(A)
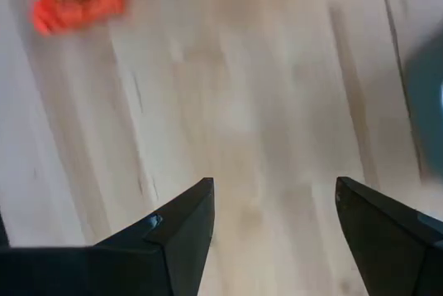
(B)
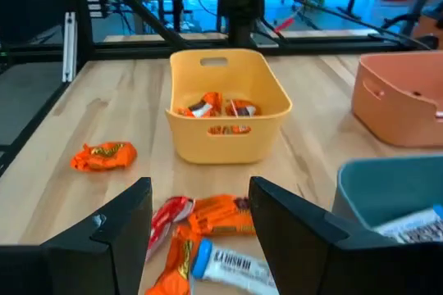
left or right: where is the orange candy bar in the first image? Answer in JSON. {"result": "left"}
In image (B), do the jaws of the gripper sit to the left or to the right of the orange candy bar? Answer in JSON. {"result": "right"}
